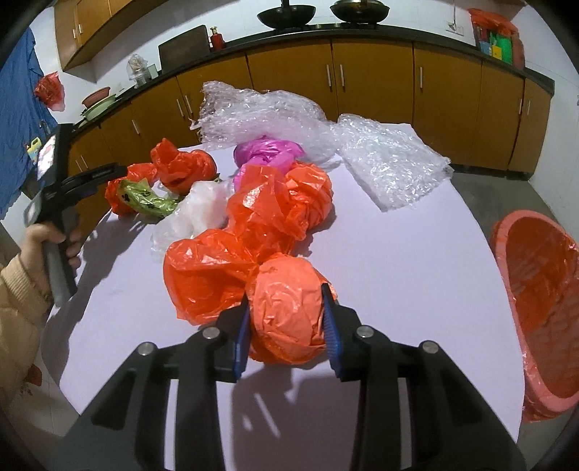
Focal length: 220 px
Is it the case that the spot at 280,69 lies farther from the camera than the spot at 297,338? Answer in JSON.

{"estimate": true}

Need to know the nearer one: the spot at 397,333 or the spot at 270,340. Answer in JSON.

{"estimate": "spot at 270,340"}

Compute the depth of the spot at 140,89 in camera coordinates. Use centimeters. Answer in JSON.

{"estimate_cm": 83.3}

What distance separates the spot at 236,120 from the camera, in centimeters? Answer in JSON.

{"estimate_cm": 22.3}

What's the depth of the spot at 332,213 in this frame, in centimeters? Answer in JSON.

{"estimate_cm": 22.3}

I need the actual distance from the spot at 280,69 to the spot at 236,120, not the on-screen one. Use centimeters. Answer in JSON.

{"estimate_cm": 83.8}

